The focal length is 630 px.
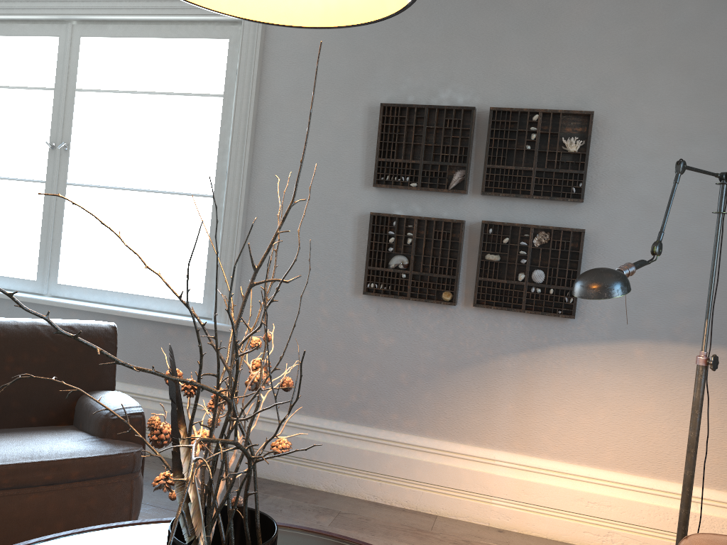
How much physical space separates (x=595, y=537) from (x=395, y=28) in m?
2.62

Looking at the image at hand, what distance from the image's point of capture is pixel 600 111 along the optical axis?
2.92m

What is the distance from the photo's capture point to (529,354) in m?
3.00

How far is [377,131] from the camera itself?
320 cm

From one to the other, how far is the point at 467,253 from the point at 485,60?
0.94 metres

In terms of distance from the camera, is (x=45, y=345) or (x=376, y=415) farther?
(x=376, y=415)

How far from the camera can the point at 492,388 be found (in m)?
3.04

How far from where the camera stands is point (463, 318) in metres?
3.08

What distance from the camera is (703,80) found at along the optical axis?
2808 mm

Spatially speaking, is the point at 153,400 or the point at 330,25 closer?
the point at 330,25

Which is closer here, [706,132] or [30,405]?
[30,405]

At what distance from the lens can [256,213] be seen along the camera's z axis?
3375mm

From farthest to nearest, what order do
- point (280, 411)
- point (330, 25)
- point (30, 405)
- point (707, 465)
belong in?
point (280, 411)
point (707, 465)
point (30, 405)
point (330, 25)

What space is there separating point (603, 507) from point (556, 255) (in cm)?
116

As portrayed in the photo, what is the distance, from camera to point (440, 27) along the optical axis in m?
3.12

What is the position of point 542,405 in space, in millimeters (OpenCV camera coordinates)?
(846, 650, 2983)

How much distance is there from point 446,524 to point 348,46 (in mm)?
2414

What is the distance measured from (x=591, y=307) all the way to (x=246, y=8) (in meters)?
2.24

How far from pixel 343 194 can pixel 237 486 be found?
157 centimetres

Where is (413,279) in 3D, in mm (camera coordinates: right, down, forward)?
(248, 57, 3117)

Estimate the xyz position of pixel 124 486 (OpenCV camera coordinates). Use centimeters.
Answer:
(-84, 77, 223)

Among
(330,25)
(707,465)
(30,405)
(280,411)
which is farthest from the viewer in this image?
(280,411)

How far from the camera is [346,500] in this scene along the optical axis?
10.3 feet
